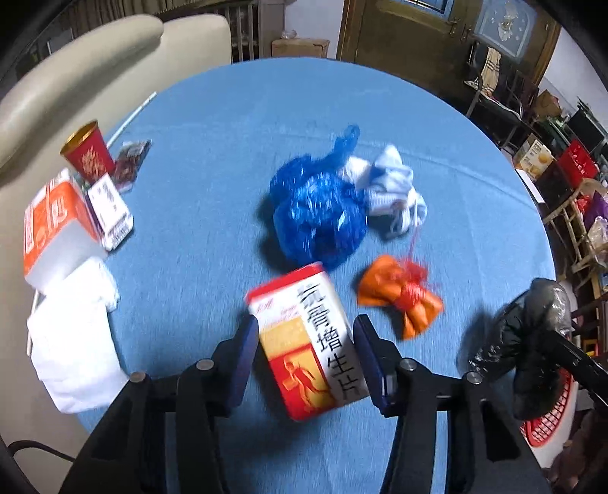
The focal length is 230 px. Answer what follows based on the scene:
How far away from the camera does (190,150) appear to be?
0.814 ft

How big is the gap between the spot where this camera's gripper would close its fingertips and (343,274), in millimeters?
70

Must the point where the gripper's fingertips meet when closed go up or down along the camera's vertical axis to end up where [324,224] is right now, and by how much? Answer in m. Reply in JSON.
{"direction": "up", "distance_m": 0.057}

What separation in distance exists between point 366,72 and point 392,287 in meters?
0.554

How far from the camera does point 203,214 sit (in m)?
0.206

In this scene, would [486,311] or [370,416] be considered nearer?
[370,416]

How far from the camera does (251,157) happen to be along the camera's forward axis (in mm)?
243

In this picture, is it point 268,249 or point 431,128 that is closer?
point 268,249

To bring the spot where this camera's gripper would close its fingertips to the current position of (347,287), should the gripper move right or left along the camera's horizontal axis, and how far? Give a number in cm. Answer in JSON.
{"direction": "right", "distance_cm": 3.6}

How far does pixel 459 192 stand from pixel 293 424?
1.026 ft

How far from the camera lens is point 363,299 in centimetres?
17.6

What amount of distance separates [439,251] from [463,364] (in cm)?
11.3

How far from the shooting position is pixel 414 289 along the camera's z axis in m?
0.155

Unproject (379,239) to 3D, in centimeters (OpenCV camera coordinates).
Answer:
(7.0, -1.9, 20.4)

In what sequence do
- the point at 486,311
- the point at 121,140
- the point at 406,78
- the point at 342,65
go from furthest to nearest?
the point at 406,78
the point at 342,65
the point at 121,140
the point at 486,311

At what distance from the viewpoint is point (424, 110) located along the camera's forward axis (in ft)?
1.136

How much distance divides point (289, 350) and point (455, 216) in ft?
0.779

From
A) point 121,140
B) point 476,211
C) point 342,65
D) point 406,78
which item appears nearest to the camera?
point 476,211

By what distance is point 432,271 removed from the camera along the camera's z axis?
0.634 ft

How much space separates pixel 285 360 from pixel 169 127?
0.367m

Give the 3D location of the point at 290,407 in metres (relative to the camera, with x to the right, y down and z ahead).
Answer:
(-0.006, 0.074, 0.100)

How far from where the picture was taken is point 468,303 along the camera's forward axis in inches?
7.10

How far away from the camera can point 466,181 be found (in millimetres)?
258

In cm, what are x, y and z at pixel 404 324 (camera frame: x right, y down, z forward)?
(7.6, 4.8, 15.9)

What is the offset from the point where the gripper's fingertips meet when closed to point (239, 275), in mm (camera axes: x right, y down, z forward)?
(-50, -23, 51)

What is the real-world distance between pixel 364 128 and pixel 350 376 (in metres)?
0.311

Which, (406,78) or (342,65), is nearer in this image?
(342,65)
